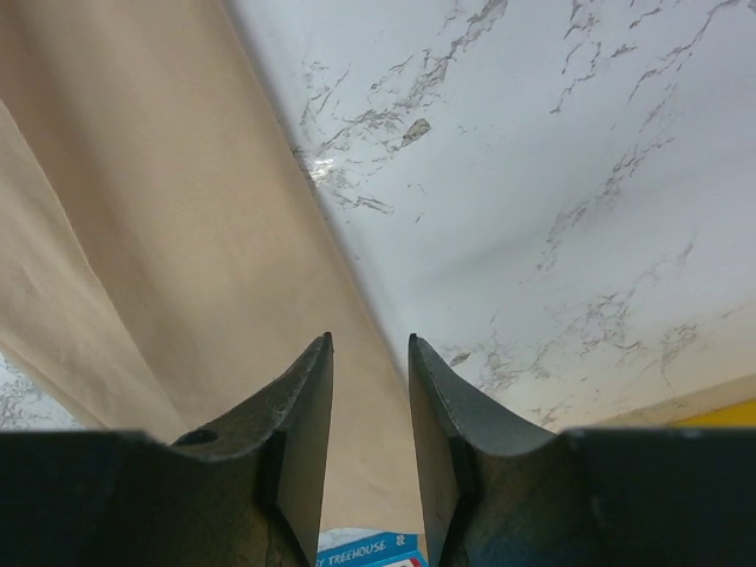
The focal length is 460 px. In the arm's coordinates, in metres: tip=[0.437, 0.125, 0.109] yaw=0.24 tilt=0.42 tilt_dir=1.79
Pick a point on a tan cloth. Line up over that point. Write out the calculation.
Tan cloth: at (171, 266)
Spot straight below the gripper: (369, 244)
Error right in the picture ≈ -0.105 m
Error up in the picture ≈ -0.012 m
Picture right, in the arm's axes = (cos(yaw), sin(yaw)) = (cos(0.24), sin(0.24)) = (0.971, 0.238)
Picture up, in the arm's axes = (-sin(yaw), cos(yaw)) = (-0.238, 0.971)
Move = error right · picture right + error up · picture up = -0.105 · (0.971, 0.238) + (-0.012) · (-0.238, 0.971) = (-0.099, -0.037) m
Target = tip + move = (0.437, 0.125) + (-0.099, -0.037) = (0.338, 0.088) m
Length of the move = √((-0.099)² + (-0.037)²) = 0.106 m
Lined up to begin with (within 0.02 m)? 0.106 ≥ 0.02, so no
